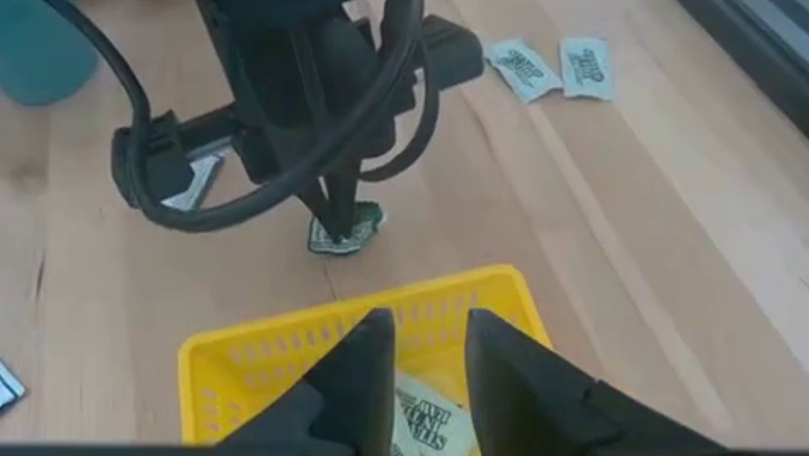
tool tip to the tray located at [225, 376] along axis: 4.7 inches
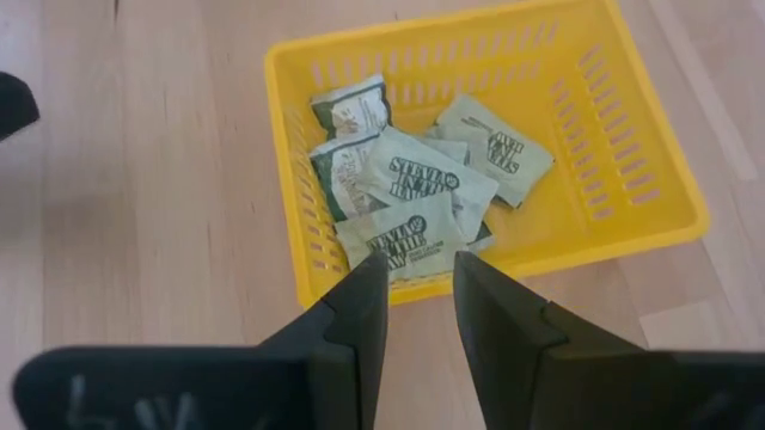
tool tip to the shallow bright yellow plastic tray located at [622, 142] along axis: 2.9 inches
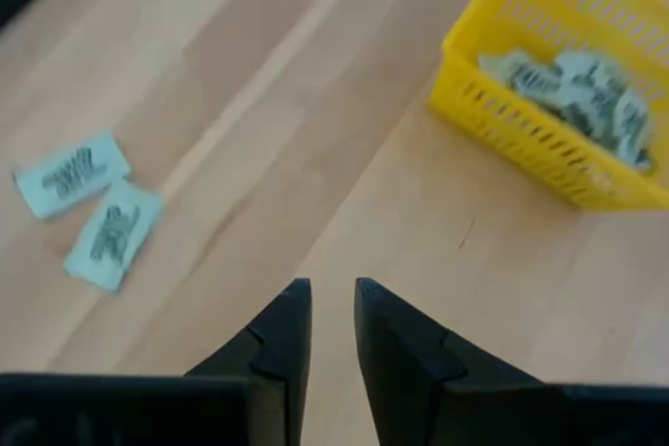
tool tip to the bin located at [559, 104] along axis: 6.2 inches
